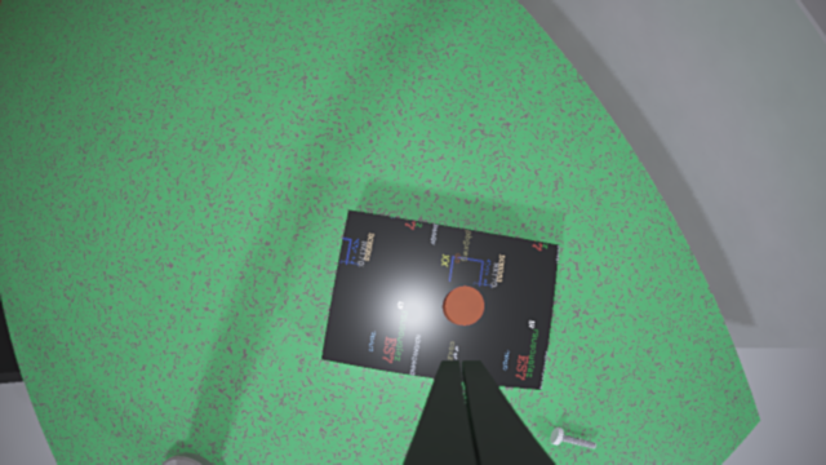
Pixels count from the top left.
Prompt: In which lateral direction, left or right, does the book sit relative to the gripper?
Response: left

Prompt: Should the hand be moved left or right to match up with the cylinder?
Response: right

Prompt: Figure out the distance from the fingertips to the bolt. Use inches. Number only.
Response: 14.2

